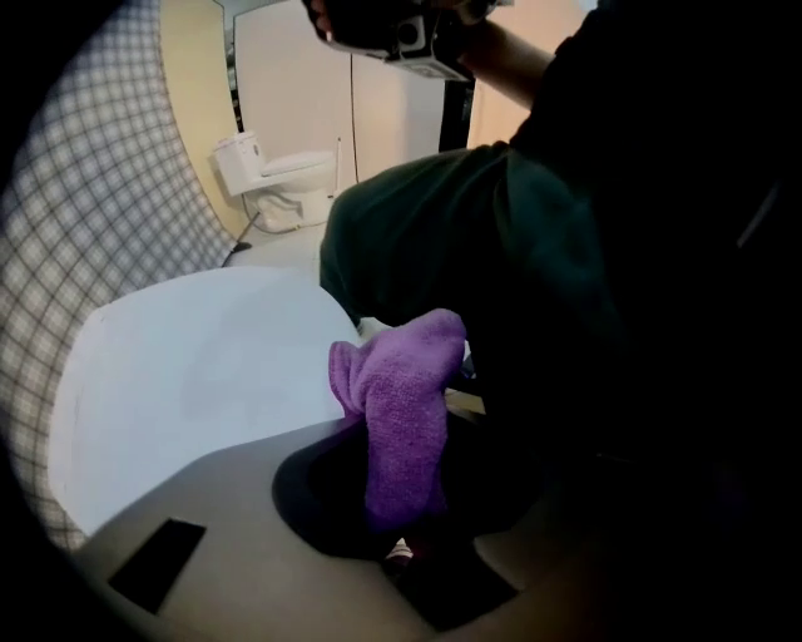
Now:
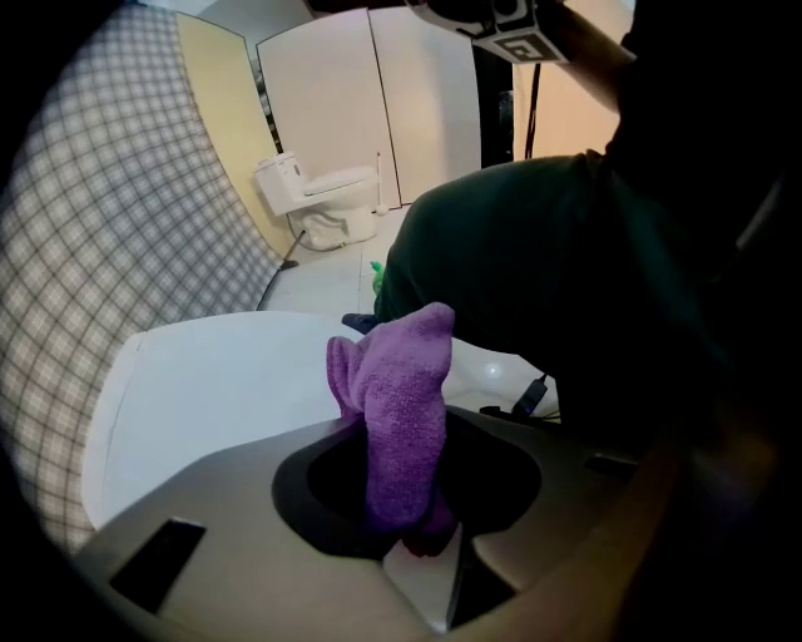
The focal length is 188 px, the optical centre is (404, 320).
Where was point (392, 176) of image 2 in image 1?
[351, 161]
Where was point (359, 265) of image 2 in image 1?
[312, 248]
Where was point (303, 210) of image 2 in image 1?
[259, 190]
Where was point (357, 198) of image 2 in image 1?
[314, 181]
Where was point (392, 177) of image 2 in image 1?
[351, 162]
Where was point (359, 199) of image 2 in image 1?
[315, 183]
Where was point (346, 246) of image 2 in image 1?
[300, 229]
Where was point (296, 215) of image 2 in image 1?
[251, 195]
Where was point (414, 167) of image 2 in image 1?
[373, 153]
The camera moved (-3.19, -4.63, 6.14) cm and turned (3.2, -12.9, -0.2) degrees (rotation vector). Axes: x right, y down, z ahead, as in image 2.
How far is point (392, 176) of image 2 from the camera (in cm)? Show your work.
Same point in image 1: (351, 161)
Lens distortion: too large to triangulate
Estimated depth ≈ 132.8 cm
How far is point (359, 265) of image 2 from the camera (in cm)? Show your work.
Same point in image 1: (312, 248)
Lens distortion: too large to triangulate
Estimated depth ≈ 103.9 cm
